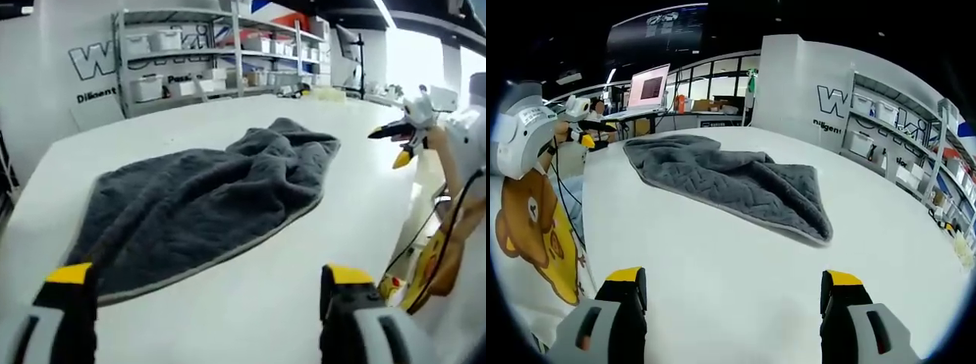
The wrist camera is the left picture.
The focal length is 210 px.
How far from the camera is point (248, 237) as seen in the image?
242mm

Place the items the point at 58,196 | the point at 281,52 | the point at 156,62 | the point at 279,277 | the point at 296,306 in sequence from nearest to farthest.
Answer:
the point at 296,306, the point at 279,277, the point at 58,196, the point at 156,62, the point at 281,52

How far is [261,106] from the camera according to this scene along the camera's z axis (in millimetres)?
1036

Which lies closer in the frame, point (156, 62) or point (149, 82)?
point (149, 82)

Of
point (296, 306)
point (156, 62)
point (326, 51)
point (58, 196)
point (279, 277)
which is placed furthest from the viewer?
point (326, 51)

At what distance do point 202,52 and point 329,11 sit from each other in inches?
175.11

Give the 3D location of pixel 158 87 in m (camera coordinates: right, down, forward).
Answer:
(-0.967, -1.104, 2.078)

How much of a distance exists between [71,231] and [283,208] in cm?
33.2

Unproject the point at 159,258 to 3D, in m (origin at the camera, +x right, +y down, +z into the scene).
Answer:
(-0.090, 0.087, 0.204)

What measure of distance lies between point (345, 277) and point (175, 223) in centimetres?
21.6

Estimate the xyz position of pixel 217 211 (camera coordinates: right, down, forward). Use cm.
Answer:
(-3.4, 4.0, 27.8)

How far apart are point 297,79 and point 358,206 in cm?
406.4

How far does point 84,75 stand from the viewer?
5.931 feet

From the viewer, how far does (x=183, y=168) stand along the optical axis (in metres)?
0.353

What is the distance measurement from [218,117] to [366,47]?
6034mm

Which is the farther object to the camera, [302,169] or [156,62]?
[156,62]

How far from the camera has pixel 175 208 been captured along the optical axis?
10.90 inches

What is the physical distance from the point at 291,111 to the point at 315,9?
17.393ft

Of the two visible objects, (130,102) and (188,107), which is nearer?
(188,107)

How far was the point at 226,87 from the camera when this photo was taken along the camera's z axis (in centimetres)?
282.4

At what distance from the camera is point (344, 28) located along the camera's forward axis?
1590 mm

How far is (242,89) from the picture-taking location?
280.3 centimetres

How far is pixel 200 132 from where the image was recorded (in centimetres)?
64.4
